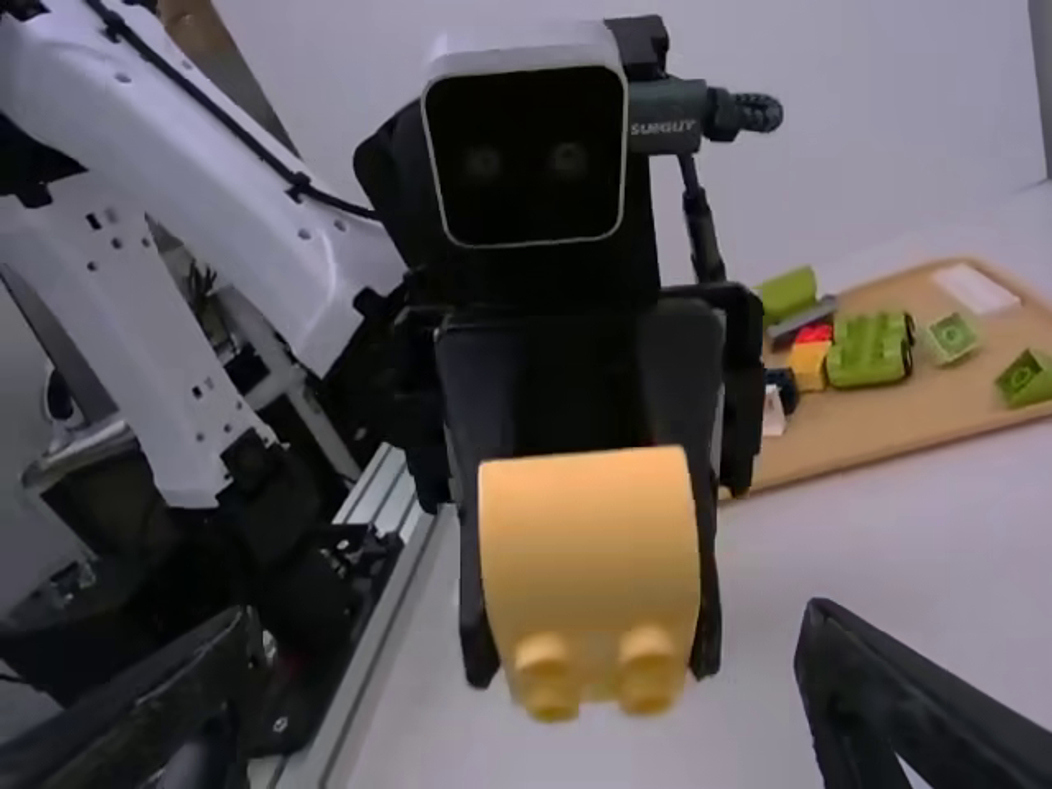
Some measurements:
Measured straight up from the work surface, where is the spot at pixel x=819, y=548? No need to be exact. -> 0 cm
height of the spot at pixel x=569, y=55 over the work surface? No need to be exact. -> 32 cm
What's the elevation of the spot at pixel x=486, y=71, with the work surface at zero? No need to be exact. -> 32 cm
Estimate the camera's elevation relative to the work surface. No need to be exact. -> 32 cm
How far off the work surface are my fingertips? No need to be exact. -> 25 cm
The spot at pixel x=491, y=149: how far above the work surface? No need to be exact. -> 31 cm
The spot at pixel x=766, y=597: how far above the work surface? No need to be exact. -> 0 cm
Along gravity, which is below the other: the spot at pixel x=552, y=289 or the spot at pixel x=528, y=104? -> the spot at pixel x=552, y=289
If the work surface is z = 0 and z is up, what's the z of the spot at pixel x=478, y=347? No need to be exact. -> 27 cm
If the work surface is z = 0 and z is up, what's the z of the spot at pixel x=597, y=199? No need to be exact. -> 29 cm
